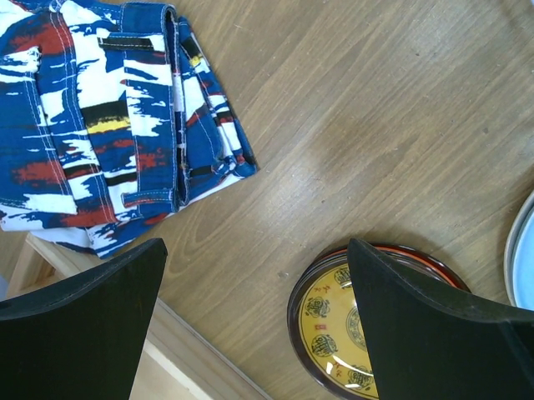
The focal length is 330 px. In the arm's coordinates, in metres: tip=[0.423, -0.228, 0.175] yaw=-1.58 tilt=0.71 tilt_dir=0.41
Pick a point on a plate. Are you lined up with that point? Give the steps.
Plate: at (327, 337)
Going straight down, the gripper lands at: (319, 186)
Gap right in the picture ≈ 0.015 m
Gap up in the picture ≈ -0.138 m
Picture right, in the arm's axes = (cos(yaw), sin(yaw)) = (cos(-1.58), sin(-1.58)) = (-0.009, -1.000)
Picture up, in the arm's axes = (-sin(yaw), cos(yaw)) = (1.000, -0.009)
Move = gap right × picture right + gap up × picture up = 0.015 × (-0.009, -1.000) + (-0.138) × (1.000, -0.009) = (-0.138, -0.014) m
Target = tip + move = (0.423, -0.228) + (-0.138, -0.014) = (0.285, -0.242) m
Length of the move = √((-0.138)² + (-0.014)²) = 0.139 m
Lined up (within 0.02 m)? 0.139 ≥ 0.02, so no
